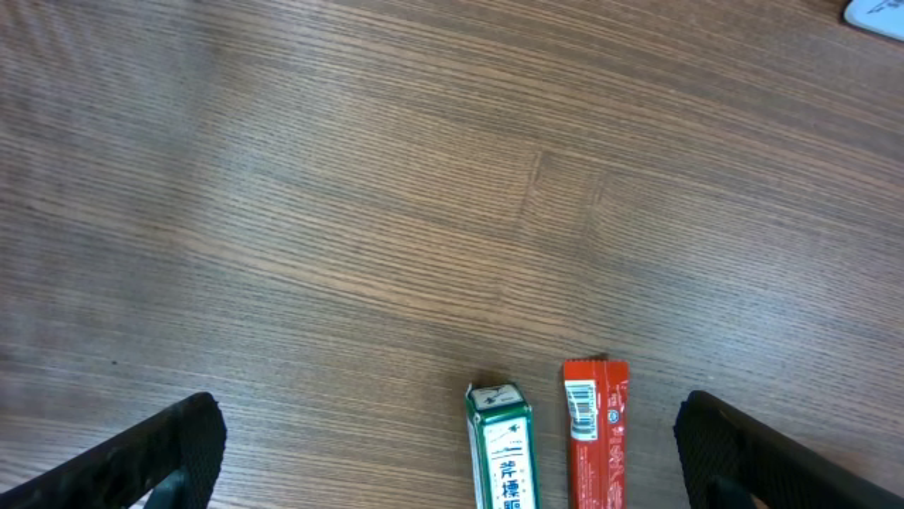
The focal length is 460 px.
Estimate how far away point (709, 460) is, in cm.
8.4
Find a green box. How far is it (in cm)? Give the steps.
Position in the image: (500, 414)
Opposite edges: (472, 451), (532, 445)
Size in pixels = √((532 - 472)² + (451 - 445)²) = 60 px
Actual size ≈ 3.0 cm
Distance = focal length · actual size / size in pixels = 460 · 3.0 / 60 = 23.0 cm
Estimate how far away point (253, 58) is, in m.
0.22
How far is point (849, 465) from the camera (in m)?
0.28
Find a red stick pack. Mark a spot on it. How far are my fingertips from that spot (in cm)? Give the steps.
Where the fingertips would meet: at (448, 418), depth ≈ 9.5 cm
Red stick pack: at (595, 376), depth ≈ 24.7 cm
Forward = object depth - fingertip depth = 24.7 - 9.5 = 15.2 cm
Right of the fingertips ≈ 7.8 cm
Down from the fingertips ≈ 3.2 cm
Total distance = √(forward² + right² + down²) = √(15.2² + 7.8² + 3.2²) = 17.4 cm
